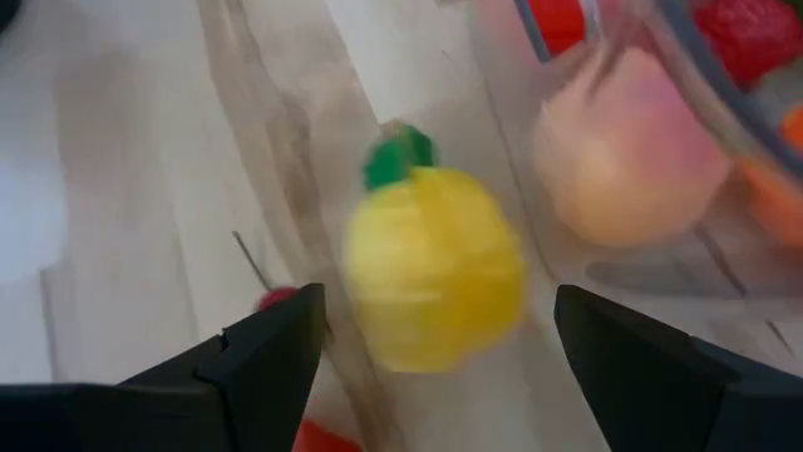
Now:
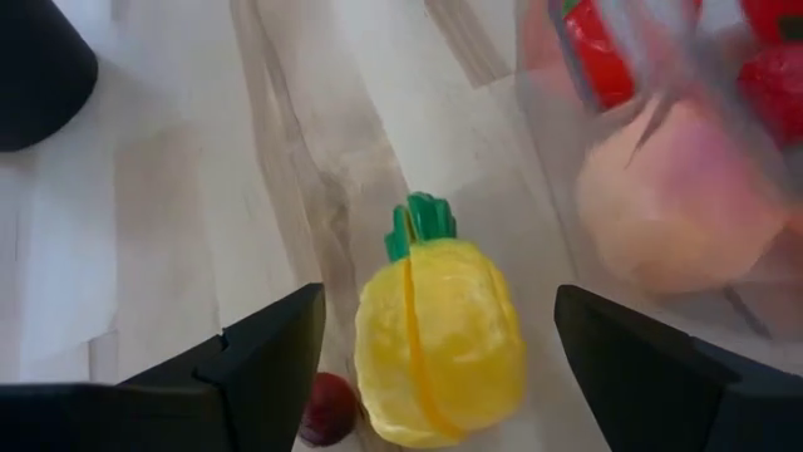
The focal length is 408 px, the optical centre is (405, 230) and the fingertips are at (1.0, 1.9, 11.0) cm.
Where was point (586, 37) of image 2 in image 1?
out of view
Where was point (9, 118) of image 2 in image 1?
out of view
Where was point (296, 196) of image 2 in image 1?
[257, 119]
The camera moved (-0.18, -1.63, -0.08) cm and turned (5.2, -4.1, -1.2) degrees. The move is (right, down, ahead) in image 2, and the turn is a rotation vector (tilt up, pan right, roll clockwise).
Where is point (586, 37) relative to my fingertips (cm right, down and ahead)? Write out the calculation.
Match in image 1: out of view, so can't triangulate
Estimated depth ~ 13.3 cm
Right of the camera = (x - centre x) * depth / focal length = (586 - 405) * 13.3 / 408 = 5.9 cm
Down from the camera = (y - centre y) * depth / focal length = (37 - 230) * 13.3 / 408 = -6.3 cm
From the fingertips = (right, down, depth) - fingertips = (5.9, -6.3, 13.3) - (1.0, 1.9, 11.0) = (4.9, -8.2, 2.3) cm
Would closing now pinch that exact spot? no
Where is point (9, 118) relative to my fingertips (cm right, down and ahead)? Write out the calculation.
Match in image 1: out of view, so can't triangulate
Estimated depth ~ 20.0 cm
Right of the camera ~ -19.7 cm
Down from the camera ~ -5.5 cm
From the fingertips = (right, down, depth) - fingertips = (-19.7, -5.5, 20.0) - (1.0, 1.9, 11.0) = (-20.7, -7.4, 9.0) cm
Would closing now pinch that exact spot? no
